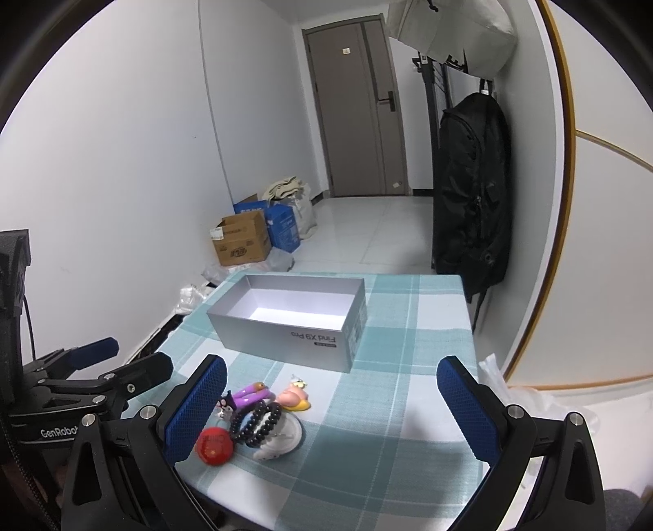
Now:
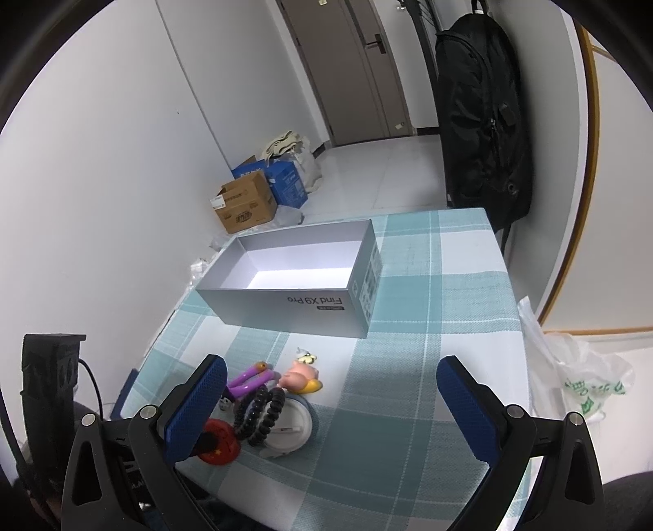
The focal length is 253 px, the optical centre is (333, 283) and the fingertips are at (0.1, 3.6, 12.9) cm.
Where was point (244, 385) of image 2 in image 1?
[243, 398]
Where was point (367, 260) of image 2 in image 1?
[357, 311]
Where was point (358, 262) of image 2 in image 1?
[351, 311]
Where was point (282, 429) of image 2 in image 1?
[276, 435]
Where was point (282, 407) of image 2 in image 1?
[278, 419]
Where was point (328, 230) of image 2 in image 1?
[327, 282]
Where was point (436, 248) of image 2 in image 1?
[414, 306]
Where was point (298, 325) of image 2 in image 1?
[294, 356]
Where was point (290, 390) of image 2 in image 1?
[284, 406]
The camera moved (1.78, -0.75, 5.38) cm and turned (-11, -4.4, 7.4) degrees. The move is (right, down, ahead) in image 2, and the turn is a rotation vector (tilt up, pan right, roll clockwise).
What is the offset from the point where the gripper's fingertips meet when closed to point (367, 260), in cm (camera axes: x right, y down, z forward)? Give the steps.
Match in image 1: (357, 311)
Lens distortion: small
Without the rotation = (357, 311) rotated by (11, 4.4, -7.4) degrees = (377, 258)
Shift in x = 377 - 367 = 10 px
Pixels from centre = 377 - 333 = 44 px
Depth = (focal length · move right - pixels from centre · move ahead) / shift = (253 · 1.78 - 44 · 5.38) / 10 = (450.34 - 236.72) / 10 = 213.62 / 10 = 21.4 cm
Right of the camera = (x - centre x) · depth / focal length = (367 - 333) · 21.4 / 253 = 2.9 cm
Down from the camera = (y - centre y) · depth / focal length = (260 - 283) · 21.4 / 253 = -1.9 cm
Offset = (right, down, depth) - fingertips = (2.9, -1.9, 21.4) - (0.1, 3.6, 12.9) = (2.8, -5.5, 8.5) cm
Is that point where the fingertips would close? no
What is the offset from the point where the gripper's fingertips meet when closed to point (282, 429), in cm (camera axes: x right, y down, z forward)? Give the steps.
Match in image 1: (276, 435)
Lens distortion: too large to triangulate
Estimated depth ≈ 15.5 cm
Right of the camera ≈ -3.6 cm
Down from the camera ≈ 10.3 cm
Offset = (right, down, depth) - fingertips = (-3.6, 10.3, 15.5) - (0.1, 3.6, 12.9) = (-3.7, 6.7, 2.6) cm
Is that point where the fingertips would close? no
